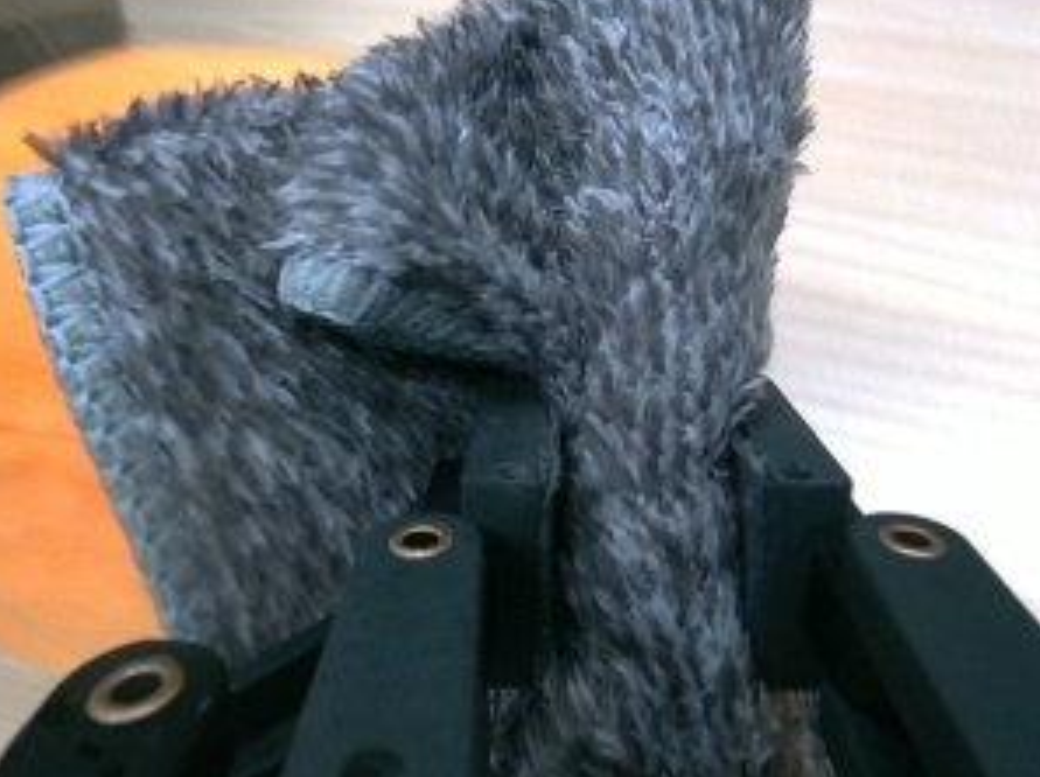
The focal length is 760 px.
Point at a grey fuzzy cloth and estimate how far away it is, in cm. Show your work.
Pixel: (316, 250)
Opposite edges: (58, 372), (758, 368)
Apparent span = √((758 - 58)² + (372 - 368)²) = 700 px
True span ≈ 8.2 cm
Depth = focal length × true span / apparent span = 760 × 8.2 / 700 = 8.9 cm
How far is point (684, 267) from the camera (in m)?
0.085
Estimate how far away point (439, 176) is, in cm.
9.1
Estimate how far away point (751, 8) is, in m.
0.092
